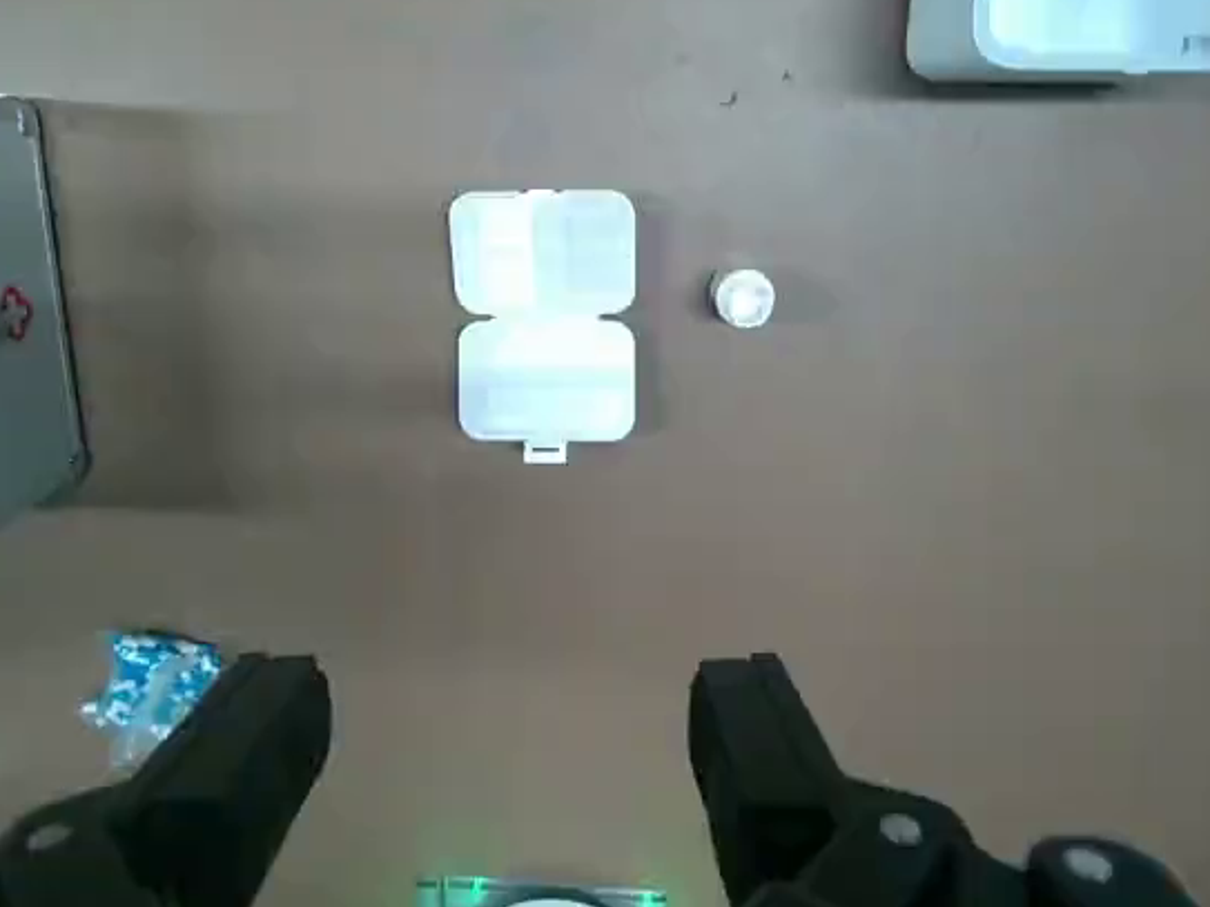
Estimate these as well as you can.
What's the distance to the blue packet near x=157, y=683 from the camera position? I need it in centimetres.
60.8
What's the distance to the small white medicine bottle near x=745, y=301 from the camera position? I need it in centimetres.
48.4
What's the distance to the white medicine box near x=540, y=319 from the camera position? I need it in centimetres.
53.3
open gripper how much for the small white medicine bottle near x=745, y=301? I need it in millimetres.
38
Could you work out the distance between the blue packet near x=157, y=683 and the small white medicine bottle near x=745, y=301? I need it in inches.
19.0
